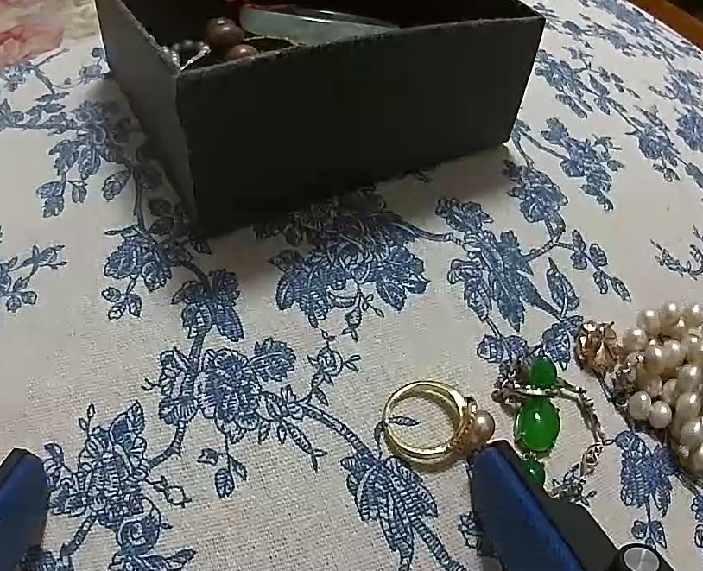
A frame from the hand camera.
true distance the spot at pixel [62, 58] to the spot at pixel [116, 91] (centimetres): 5.2
depth to the green stone pendant (centimetres): 12.7
the spot at pixel [54, 451] observed depth (centimetres): 10.7
black jewelry box (x, y): [331, 77]
